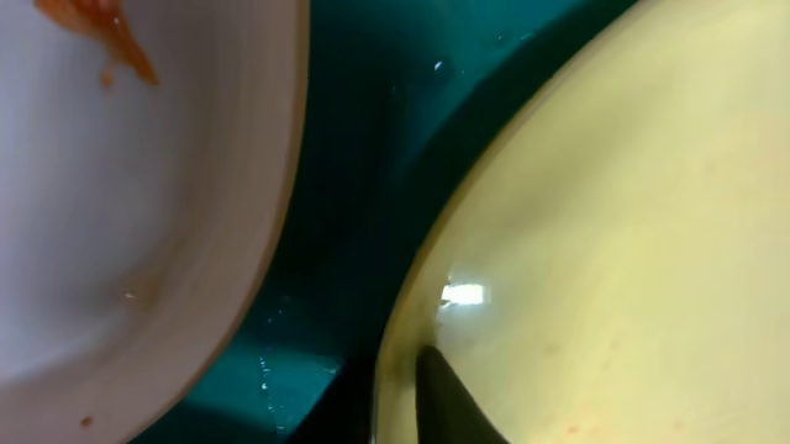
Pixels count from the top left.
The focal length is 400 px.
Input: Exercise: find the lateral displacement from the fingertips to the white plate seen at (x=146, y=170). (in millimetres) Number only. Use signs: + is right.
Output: -43
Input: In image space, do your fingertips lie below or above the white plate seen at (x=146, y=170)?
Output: below
